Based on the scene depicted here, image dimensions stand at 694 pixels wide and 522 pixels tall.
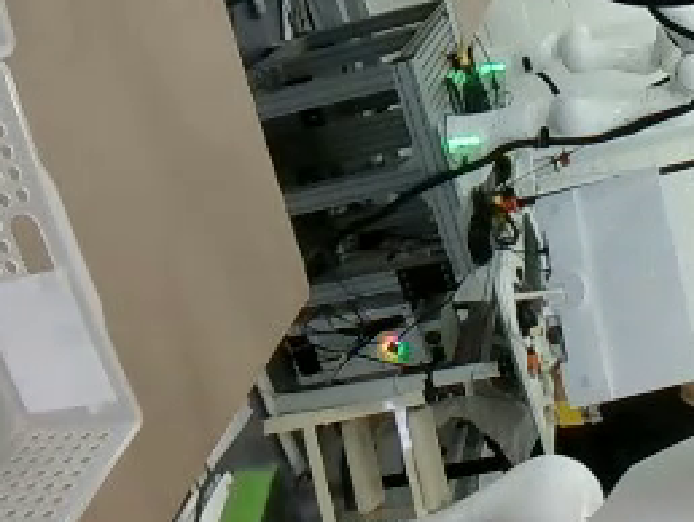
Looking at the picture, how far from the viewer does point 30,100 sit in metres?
0.624

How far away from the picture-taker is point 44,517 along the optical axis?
470mm

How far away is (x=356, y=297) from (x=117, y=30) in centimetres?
280.9

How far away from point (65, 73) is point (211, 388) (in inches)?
11.49

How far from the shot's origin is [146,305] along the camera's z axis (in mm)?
740

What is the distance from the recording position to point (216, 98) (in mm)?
899

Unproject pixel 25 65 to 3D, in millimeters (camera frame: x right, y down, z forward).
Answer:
(-217, -124, 620)

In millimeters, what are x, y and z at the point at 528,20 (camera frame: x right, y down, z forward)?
(674, -906, 3550)

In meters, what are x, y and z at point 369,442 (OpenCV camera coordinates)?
(0.081, 0.746, 3.970)

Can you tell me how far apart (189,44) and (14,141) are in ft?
1.321

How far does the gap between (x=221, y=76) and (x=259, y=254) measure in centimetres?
17.5

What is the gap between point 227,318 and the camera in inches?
34.00

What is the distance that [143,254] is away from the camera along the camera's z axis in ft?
2.457

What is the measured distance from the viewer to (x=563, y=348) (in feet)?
10.936

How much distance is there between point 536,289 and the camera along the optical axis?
3291 millimetres

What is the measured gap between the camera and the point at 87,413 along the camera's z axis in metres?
0.543
